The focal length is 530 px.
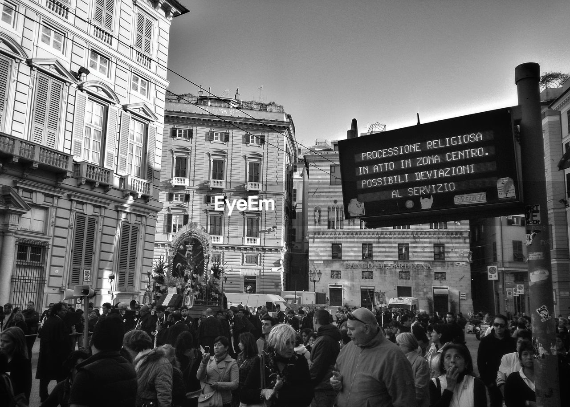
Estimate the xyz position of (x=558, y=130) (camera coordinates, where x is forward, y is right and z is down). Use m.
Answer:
(40.50, 20.98, -5.58)

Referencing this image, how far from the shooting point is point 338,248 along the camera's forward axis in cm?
5459

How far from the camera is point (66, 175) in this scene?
71.4ft

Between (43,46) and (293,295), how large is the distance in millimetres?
31083

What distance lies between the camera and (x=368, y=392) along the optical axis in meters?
4.69

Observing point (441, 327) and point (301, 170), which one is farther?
point (301, 170)

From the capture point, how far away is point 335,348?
6738 mm

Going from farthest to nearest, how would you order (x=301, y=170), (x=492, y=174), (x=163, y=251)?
(x=301, y=170)
(x=163, y=251)
(x=492, y=174)

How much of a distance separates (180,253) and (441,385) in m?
37.1

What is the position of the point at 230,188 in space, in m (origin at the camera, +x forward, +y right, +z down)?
(54.09, -5.63, -1.53)

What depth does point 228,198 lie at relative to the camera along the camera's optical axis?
2121 inches

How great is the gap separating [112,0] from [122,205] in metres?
9.76

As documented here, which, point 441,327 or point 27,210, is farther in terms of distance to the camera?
point 27,210

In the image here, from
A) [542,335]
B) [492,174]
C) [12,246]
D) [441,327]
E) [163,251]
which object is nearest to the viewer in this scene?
[542,335]

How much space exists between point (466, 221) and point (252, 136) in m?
23.4

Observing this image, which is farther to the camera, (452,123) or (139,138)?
(139,138)

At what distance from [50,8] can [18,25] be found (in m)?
1.75

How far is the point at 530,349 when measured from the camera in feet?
20.4

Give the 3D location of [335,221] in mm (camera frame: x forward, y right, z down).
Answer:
(55031, 5220, 1833)

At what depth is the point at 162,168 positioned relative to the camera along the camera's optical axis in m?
53.1

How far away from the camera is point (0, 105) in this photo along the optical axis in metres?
19.6

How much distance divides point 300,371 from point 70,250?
63.2 feet

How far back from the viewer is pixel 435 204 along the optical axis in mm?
7867
